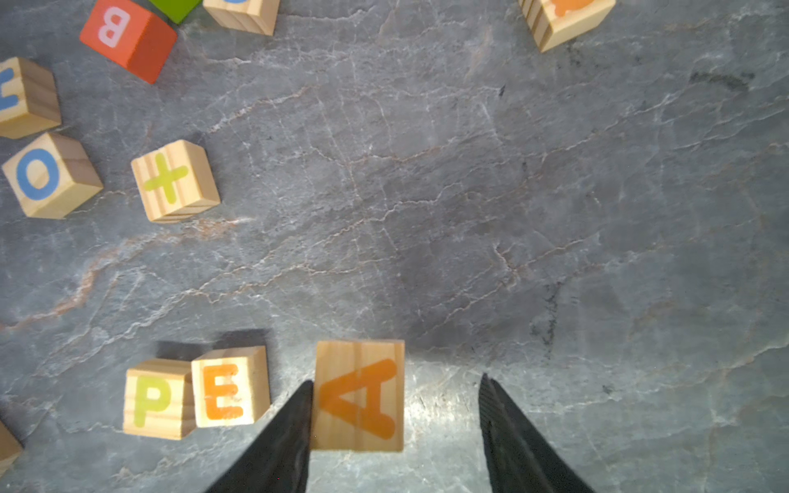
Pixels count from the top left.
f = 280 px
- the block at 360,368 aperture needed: 3 cm
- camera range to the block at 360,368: 8 cm
